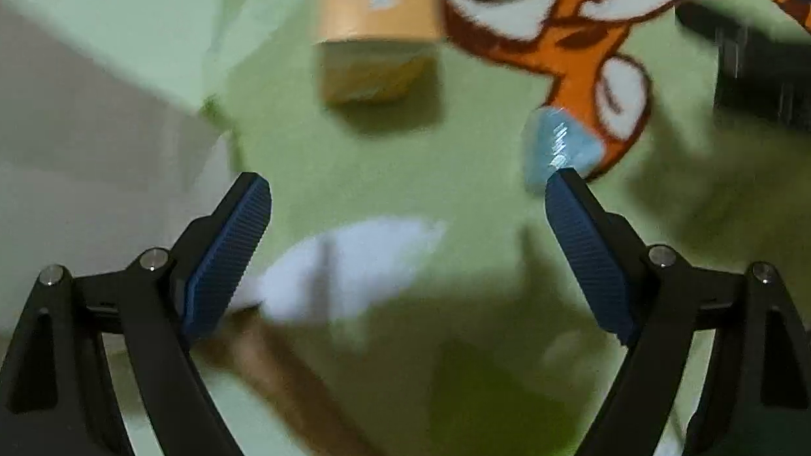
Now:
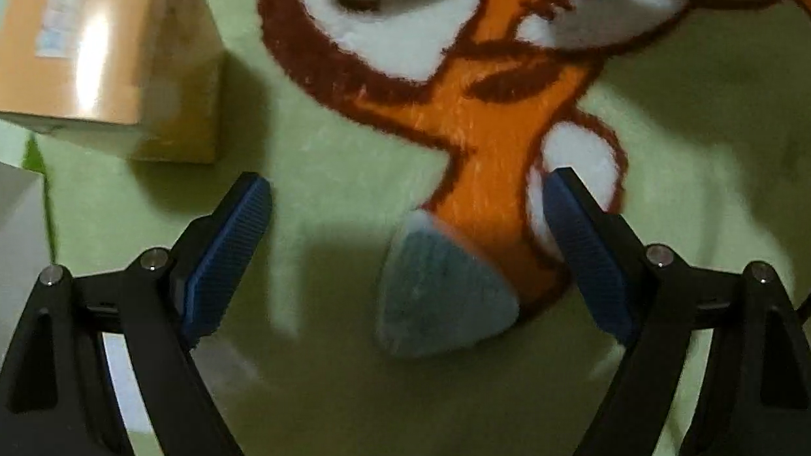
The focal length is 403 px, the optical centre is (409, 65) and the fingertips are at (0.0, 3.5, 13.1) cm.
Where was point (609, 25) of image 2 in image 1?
[633, 6]
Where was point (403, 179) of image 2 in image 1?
[528, 93]
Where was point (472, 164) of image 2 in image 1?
[566, 82]
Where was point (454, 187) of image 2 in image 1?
[557, 94]
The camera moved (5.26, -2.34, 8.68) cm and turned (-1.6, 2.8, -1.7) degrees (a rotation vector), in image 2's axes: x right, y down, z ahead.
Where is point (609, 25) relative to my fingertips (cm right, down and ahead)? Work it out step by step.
In image 1: (633, 6)
Lens distortion: too large to triangulate
Estimated depth ≈ 13.2 cm
Right of the camera ≈ 7.2 cm
Down from the camera ≈ -1.4 cm
From the fingertips = (right, down, depth) − fingertips = (7.2, -1.4, 13.2) − (0.0, 3.5, 13.1) = (7.2, -4.9, 0.1) cm
Would closing now pinch that exact spot? no
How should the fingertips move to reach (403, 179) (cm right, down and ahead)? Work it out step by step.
In image 1: (528, 93)
Lens distortion: small
Corrected for the turn = (528, 93) rotated by (1.6, -2.8, 1.7) degrees = (506, 85)
Shift in x = 506 − 403 = 103 px
Pixels from centre = 506 − 409 = 97 px
Depth = (focal length × move right − pixels from centre × move ahead) / shift = (403 × 5.26 − 97 × 8.68) / 103 = (2119.78 − 841.96) / 103 = 1277.82 / 103 = 12.4 cm
Right of the camera = (x − centre x) × depth / focal length = (403 − 409) × 12.4 / 403 = -0.2 cm
Down from the camera = (y − centre y) × depth / focal length = (179 − 65) × 12.4 / 403 = 3.5 cm
From the fingertips = (right, down, depth) − fingertips = (-0.2, 3.5, 12.4) − (0.0, 3.5, 13.1) = (-0.2, 0.0, -0.7) cm
Would closing now pinch that exact spot? yes
